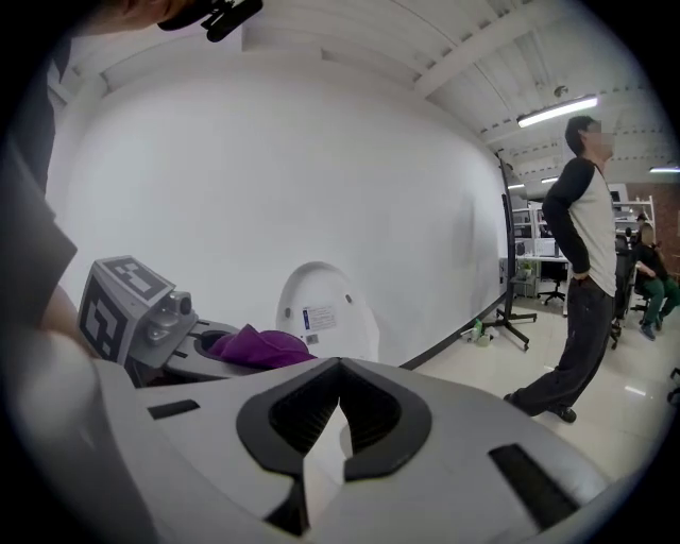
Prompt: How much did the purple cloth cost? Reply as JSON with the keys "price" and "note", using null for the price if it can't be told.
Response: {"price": null, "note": "The photo does not show what the cloth cost."}

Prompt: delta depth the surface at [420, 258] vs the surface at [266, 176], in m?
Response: 0.465 metres

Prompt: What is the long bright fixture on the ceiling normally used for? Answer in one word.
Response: Lighting

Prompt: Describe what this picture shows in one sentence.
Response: A wide-angle view past a grey and black gripper shows a purple cloth and a white lid-like panel near a white wall, with a person standing on the right and another person seated farther back in a workspace.

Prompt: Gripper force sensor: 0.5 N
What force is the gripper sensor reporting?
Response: The gripper force sensor reads 0.5 N.

